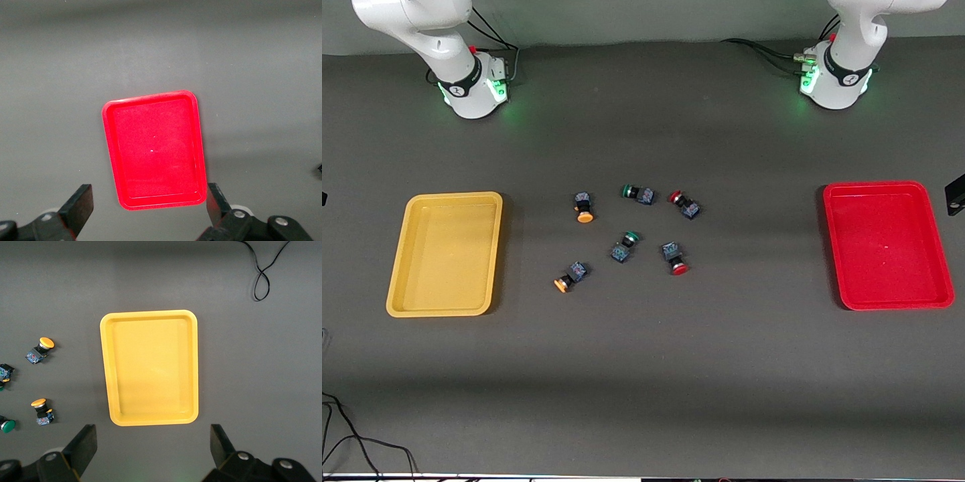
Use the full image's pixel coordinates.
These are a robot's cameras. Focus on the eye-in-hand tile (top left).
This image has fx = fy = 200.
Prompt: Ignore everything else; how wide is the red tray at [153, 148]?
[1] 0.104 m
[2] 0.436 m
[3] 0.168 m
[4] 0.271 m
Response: 4

